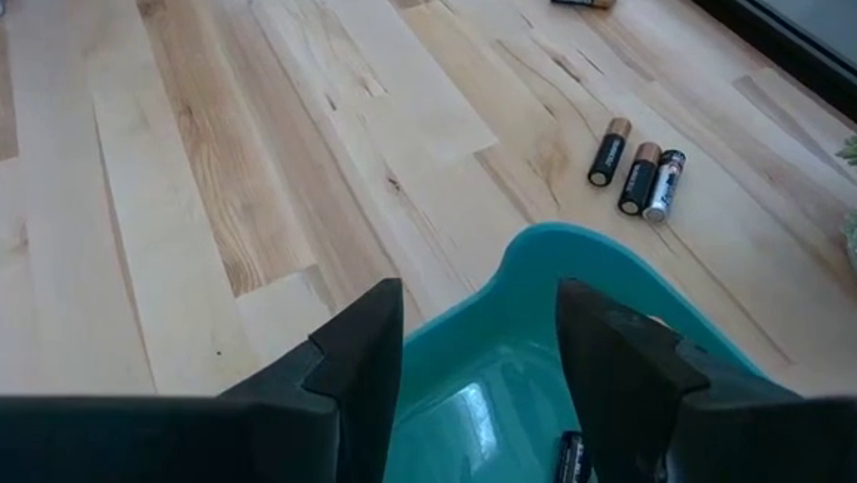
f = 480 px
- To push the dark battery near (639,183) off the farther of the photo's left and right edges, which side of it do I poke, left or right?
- Right.
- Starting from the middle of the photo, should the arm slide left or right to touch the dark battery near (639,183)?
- Right.
